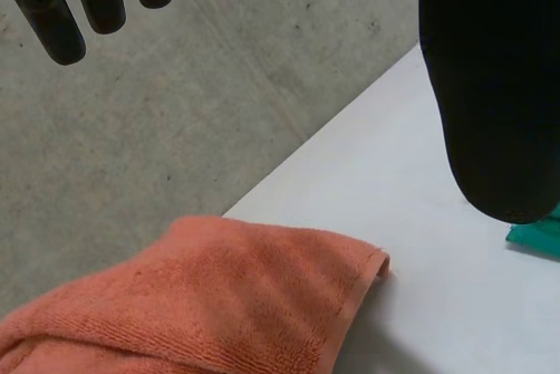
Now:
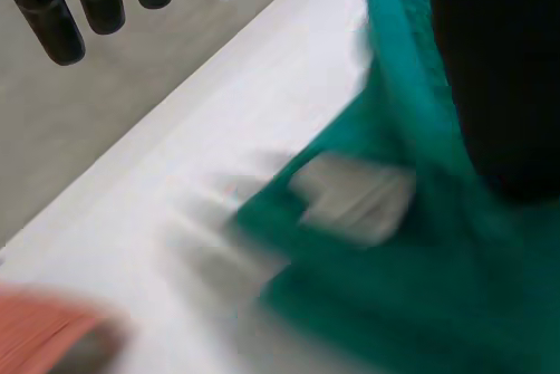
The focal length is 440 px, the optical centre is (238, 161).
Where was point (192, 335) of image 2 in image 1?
[445, 271]
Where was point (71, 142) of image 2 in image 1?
[256, 152]
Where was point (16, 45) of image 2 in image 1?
[223, 74]
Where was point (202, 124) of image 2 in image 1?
[388, 140]
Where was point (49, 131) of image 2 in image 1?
[241, 142]
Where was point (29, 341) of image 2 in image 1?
[358, 257]
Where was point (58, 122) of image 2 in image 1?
[248, 135]
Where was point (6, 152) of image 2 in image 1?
[209, 157]
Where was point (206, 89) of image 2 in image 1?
[379, 112]
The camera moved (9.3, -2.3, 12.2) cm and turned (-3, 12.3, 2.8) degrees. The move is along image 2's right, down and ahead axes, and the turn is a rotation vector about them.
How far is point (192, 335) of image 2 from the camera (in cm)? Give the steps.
In image 1: (445, 271)
Lens distortion: small
With the camera's turn undone = (445, 271) rotated by (3, -12.3, -2.8) degrees = (341, 233)
Parallax in x = 341 − 192 = 149 px
Pixels from centre = 341 − 238 = 103 px
Depth = (focal length × move right − pixels from centre × move ahead) ÷ parallax = (440 × 9.3 − 103 × 12.2) ÷ 149 = (4092 − 1256.6) ÷ 149 = 2835.4 ÷ 149 = 19.0 cm
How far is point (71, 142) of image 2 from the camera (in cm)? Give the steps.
In image 1: (256, 152)
Lens distortion: small
With the camera's turn undone = (256, 152) rotated by (3, -12.3, -2.8) degrees = (160, 130)
Parallax in x = 160 − 71 = 89 px
Pixels from centre = 160 − 238 = -78 px
Depth = (focal length × move right − pixels from centre × move ahead) ÷ parallax = (440 × 9.3 − (-78) × 12.2) ÷ 89 = (4092 − (-951.6)) ÷ 89 = 5043.6 ÷ 89 = 56.7 cm
